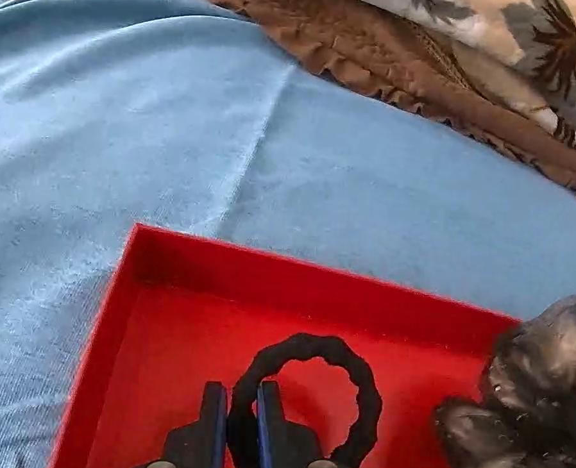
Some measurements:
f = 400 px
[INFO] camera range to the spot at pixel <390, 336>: 6.9 inches.
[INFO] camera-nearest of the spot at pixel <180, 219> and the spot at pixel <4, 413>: The spot at pixel <4, 413>.
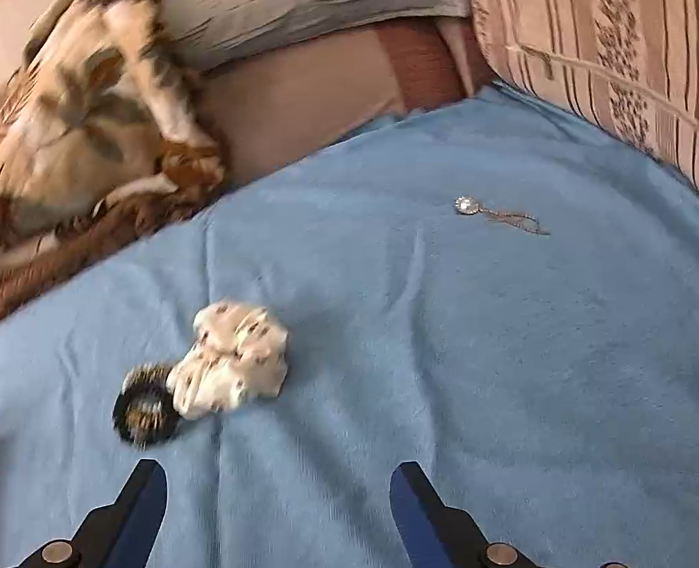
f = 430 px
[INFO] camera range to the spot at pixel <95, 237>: 19.3 inches.
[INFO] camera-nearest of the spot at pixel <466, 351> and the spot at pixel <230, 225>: The spot at pixel <466, 351>.
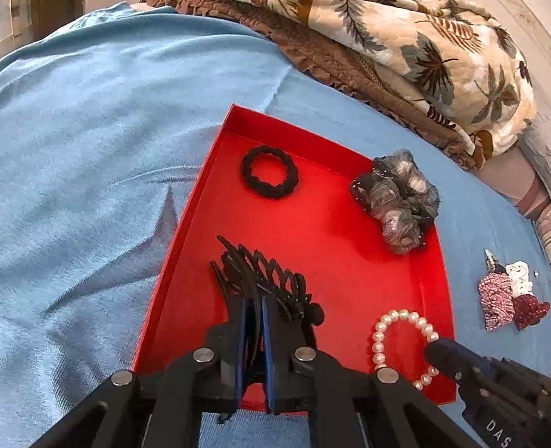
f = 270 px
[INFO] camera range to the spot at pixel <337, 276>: 8.2 inches.
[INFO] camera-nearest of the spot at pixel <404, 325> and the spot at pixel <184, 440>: The spot at pixel <184, 440>.
